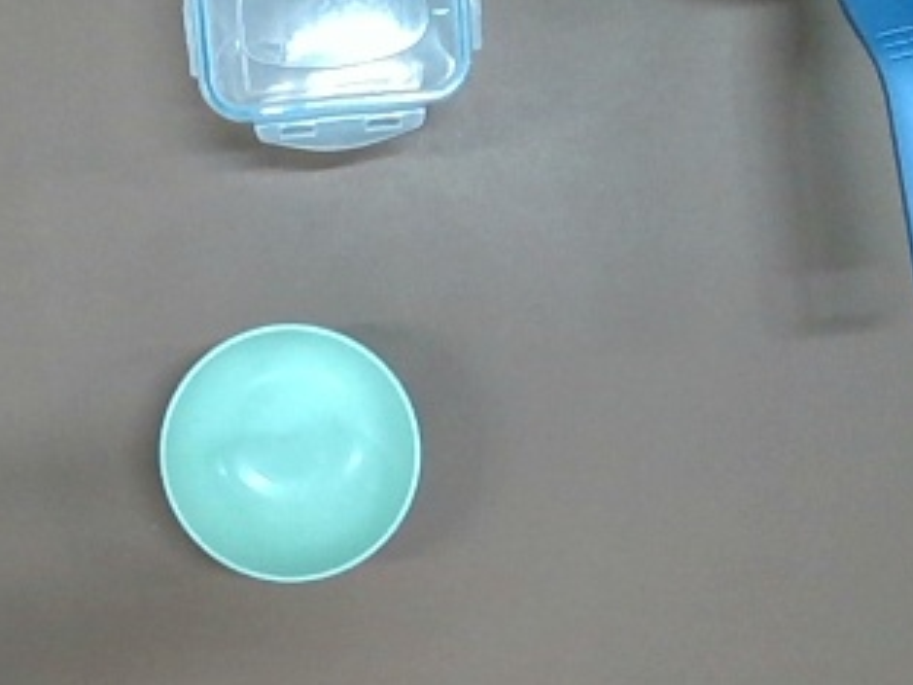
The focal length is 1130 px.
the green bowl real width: 0.140 m
